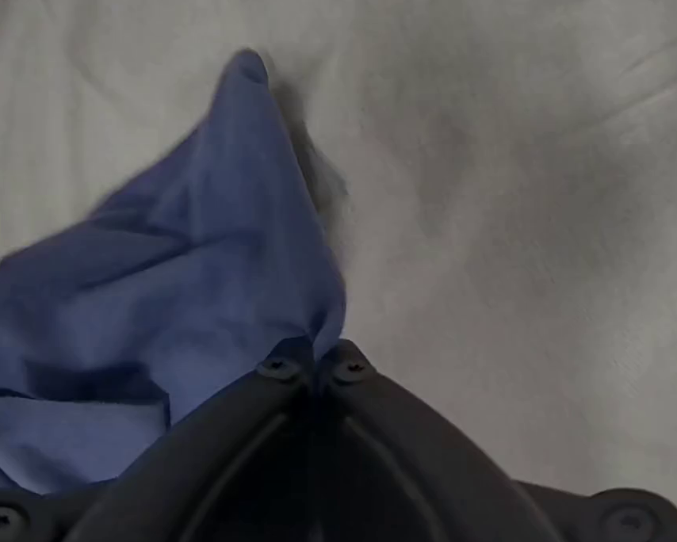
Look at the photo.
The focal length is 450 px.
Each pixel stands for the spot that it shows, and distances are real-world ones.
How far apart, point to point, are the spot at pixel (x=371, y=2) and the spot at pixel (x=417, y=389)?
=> 16.4 cm.
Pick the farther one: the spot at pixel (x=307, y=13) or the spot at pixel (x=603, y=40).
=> The spot at pixel (x=307, y=13).
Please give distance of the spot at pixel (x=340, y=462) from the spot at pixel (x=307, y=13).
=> 18.3 cm.
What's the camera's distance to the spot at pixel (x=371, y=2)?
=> 17.7 cm.
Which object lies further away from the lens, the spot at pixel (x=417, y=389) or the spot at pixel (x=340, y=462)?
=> The spot at pixel (x=417, y=389).
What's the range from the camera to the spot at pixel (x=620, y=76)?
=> 15.3 cm.
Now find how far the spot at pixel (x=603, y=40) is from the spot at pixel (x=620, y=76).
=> 1.8 cm.
